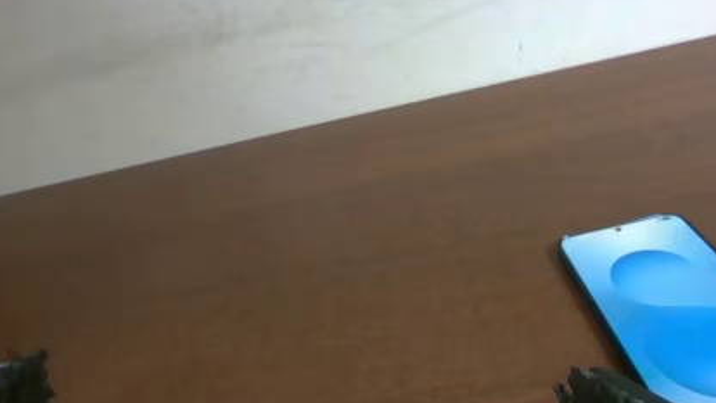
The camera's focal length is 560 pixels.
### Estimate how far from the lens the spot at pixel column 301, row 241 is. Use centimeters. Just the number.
44.4

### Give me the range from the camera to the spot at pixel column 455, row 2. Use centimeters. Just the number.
56.6

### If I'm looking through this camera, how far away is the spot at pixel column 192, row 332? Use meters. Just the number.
0.380

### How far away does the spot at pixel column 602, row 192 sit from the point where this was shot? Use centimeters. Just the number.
40.9

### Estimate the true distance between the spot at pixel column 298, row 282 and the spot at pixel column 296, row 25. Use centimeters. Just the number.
30.0

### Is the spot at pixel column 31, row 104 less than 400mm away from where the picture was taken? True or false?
False.

